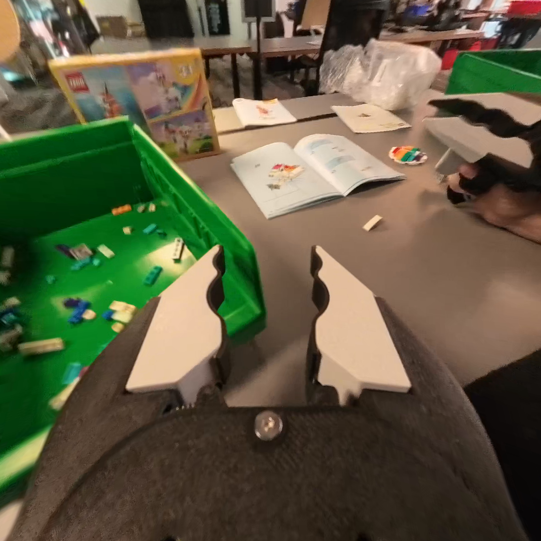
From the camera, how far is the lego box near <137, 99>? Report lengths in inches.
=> 13.1 in
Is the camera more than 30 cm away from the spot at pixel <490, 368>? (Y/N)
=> N
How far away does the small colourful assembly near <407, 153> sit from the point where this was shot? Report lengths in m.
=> 0.403 m
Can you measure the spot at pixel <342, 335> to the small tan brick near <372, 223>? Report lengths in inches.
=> 10.0 in
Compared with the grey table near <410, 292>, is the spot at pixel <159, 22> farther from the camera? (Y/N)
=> Y
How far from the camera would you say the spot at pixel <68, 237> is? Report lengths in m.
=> 0.287 m
